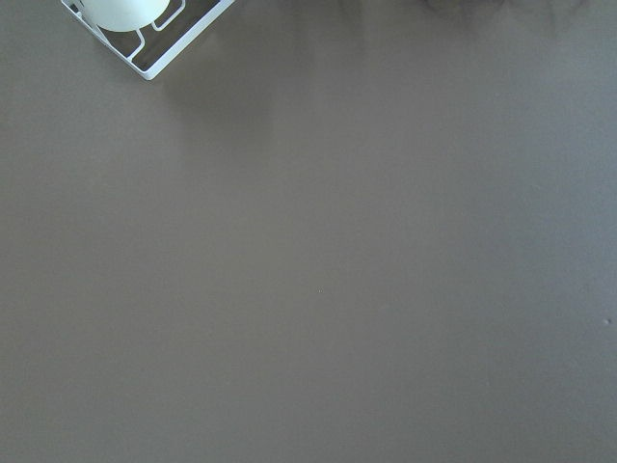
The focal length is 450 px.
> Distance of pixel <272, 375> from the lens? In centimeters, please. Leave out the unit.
36.4
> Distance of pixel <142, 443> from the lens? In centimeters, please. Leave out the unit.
35.2
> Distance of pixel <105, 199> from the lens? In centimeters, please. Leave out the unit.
39.0
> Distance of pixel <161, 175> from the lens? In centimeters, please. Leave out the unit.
39.6
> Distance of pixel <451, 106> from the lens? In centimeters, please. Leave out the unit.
41.4
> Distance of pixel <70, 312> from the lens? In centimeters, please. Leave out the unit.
37.1
